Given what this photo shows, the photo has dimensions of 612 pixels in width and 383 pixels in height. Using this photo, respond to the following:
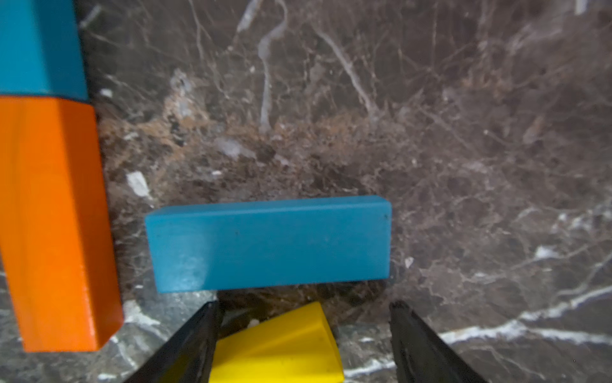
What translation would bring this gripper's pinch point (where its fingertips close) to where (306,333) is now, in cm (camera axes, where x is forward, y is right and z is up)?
(-0.7, 0.1, -0.4)

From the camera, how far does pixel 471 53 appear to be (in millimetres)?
85

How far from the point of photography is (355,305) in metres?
0.103

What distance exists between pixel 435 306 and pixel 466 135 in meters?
0.077

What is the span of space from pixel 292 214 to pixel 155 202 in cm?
5.9

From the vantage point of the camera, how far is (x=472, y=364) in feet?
0.371

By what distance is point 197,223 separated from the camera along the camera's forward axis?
0.077 m

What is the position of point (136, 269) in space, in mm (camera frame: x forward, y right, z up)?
(95, -74, -32)

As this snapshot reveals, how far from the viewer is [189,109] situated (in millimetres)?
84

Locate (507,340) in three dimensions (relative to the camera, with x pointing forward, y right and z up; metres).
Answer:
(0.111, 0.106, -0.072)

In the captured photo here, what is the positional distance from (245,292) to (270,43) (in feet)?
0.323

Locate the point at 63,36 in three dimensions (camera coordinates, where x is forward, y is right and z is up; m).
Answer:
(0.072, -0.080, 0.049)

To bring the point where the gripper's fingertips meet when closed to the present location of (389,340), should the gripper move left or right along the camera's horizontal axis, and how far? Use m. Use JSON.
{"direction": "right", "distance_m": 0.043}

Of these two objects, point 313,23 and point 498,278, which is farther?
point 498,278

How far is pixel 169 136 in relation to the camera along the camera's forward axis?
0.085 metres

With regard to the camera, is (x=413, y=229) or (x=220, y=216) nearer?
(x=220, y=216)

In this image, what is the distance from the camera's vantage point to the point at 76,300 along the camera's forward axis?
0.080 metres

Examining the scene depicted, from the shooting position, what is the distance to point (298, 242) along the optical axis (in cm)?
8.1

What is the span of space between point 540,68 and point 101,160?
7.13 inches

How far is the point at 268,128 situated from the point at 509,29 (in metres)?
0.102

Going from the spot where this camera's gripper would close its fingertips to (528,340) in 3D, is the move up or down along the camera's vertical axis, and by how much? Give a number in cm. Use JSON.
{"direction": "down", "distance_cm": 2.2}

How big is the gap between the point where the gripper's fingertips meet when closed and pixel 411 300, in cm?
5.3

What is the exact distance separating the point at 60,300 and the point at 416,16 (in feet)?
0.550

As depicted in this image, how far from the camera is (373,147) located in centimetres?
9.0

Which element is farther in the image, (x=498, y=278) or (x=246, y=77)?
(x=498, y=278)
